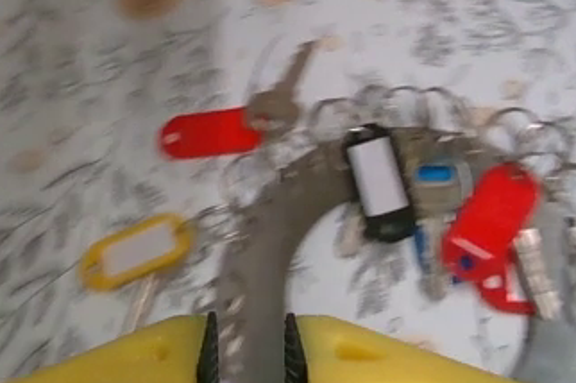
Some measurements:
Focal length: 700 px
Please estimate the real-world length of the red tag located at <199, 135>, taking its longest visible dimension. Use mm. 41 millimetres
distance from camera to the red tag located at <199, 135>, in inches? 12.2 inches
